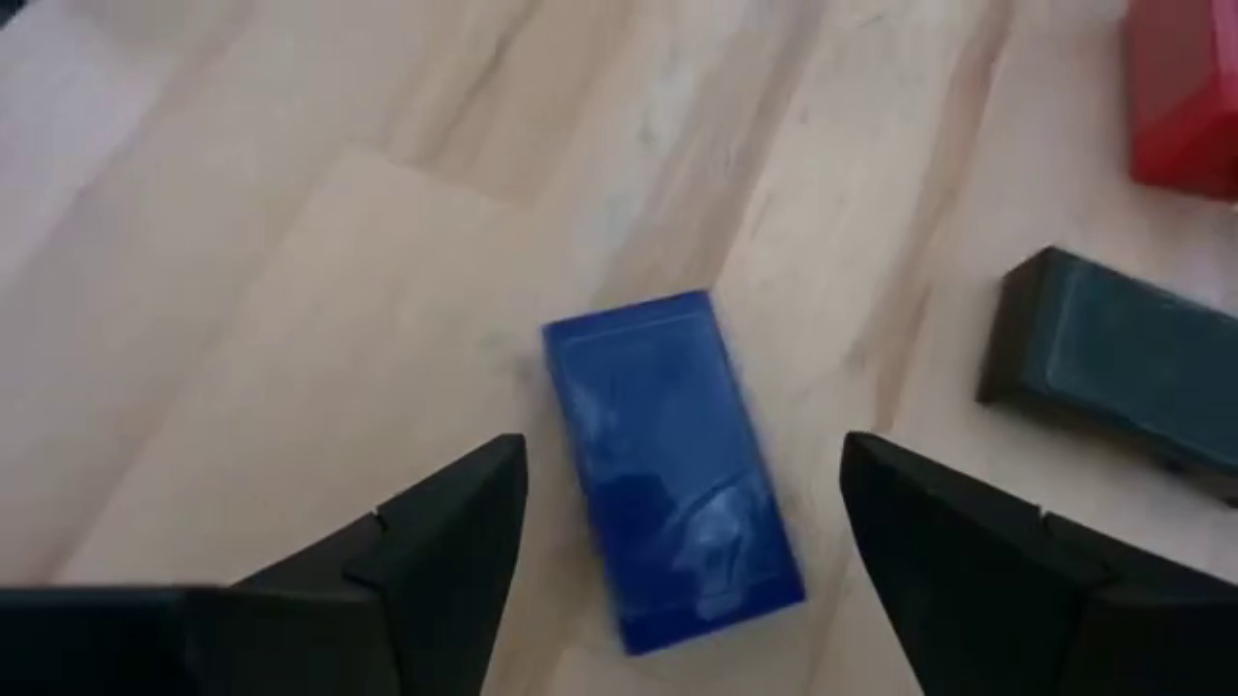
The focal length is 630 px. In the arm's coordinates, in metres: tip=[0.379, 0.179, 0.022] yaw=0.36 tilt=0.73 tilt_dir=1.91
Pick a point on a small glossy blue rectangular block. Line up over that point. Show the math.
Small glossy blue rectangular block: at (674, 470)
Where the gripper would land: (682, 455)
Gap right in the image ≈ -0.002 m
Gap up in the image ≈ -0.002 m
Image right, in the arm's axes = (cos(yaw), sin(yaw)) = (cos(0.36), sin(0.36)) = (0.936, 0.352)
Image up, in the arm's axes = (-sin(yaw), cos(yaw)) = (-0.352, 0.936)
Move = gap right · image right + gap up · image up = -0.002 · (0.936, 0.352) + (-0.002) · (-0.352, 0.936) = (-0.001, -0.003) m
Goal = tip + move = (0.379, 0.179) + (-0.001, -0.003) = (0.378, 0.176) m
Distance to move = √((-0.001)² + (-0.003)²) = 0.003 m
Already lined up (within 0.02 m)? 0.003 < 0.02, so yes
